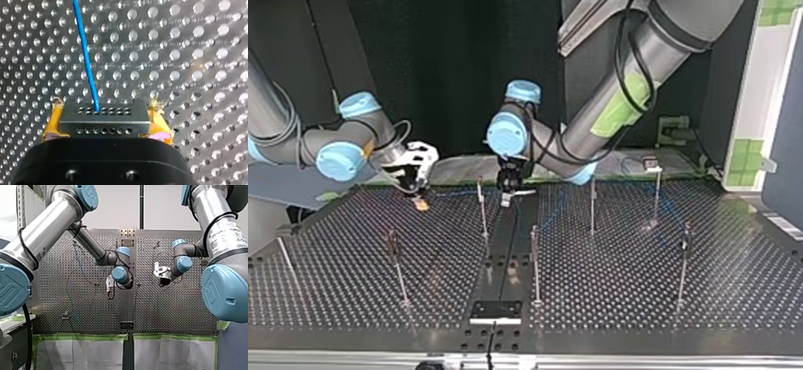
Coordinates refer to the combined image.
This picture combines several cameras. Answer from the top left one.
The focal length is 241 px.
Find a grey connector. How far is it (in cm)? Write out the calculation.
Position in the image: (102, 124)
Endpoints: (58, 120), (148, 118)
Apparent size = √((148 - 58)² + (120 - 118)²) = 90 px
Actual size ≈ 4.1 cm
Depth = focal length × actual size / apparent size = 241 × 4.1 / 90 = 11.0 cm
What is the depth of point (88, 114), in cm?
11.5
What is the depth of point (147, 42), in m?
0.234
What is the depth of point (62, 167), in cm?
7.5
